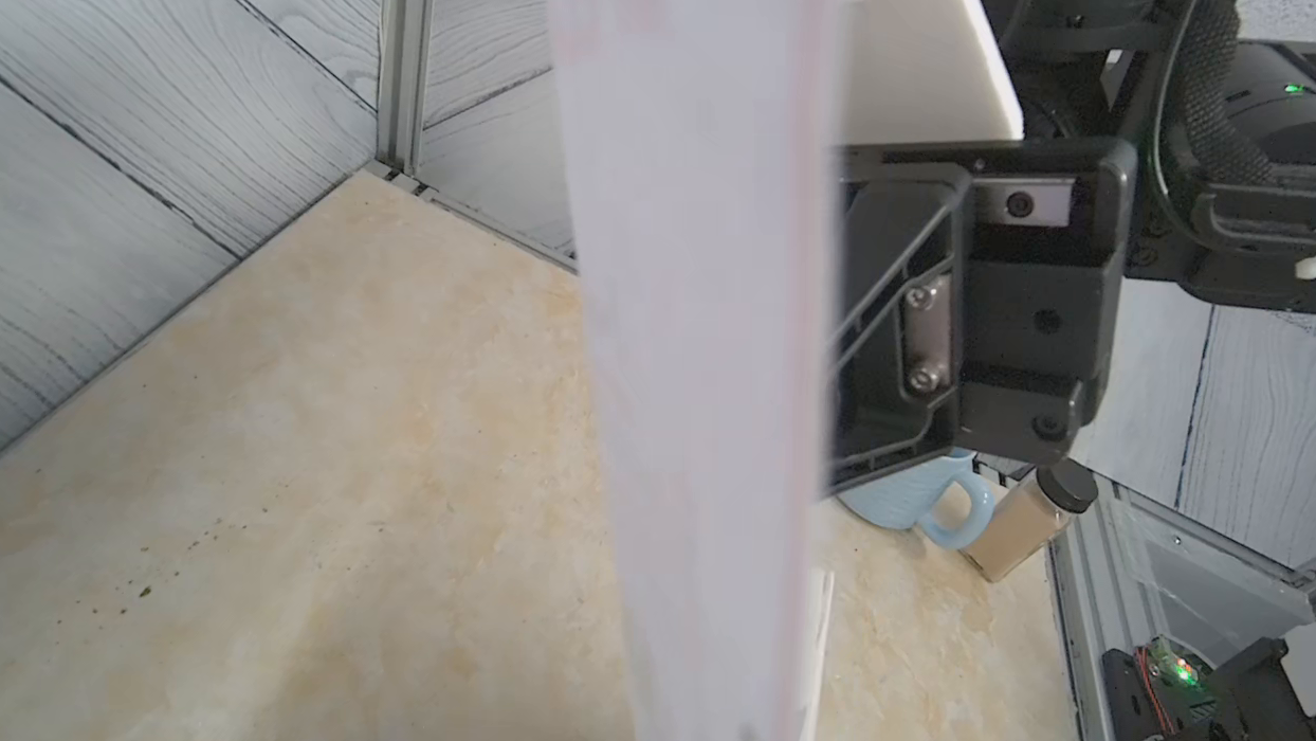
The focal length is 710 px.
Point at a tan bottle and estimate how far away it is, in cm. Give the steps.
Location: (1057, 491)
Endpoints: (974, 561), (1085, 468)
Apparent size = sqrt((1085 - 974)^2 + (561 - 468)^2) = 145 px
True size: about 10.7 cm
Distance = focal length * true size / apparent size = 710 * 10.7 / 145 = 52.4 cm
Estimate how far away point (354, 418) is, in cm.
47.9
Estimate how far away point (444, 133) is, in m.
0.68
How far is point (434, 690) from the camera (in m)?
0.39
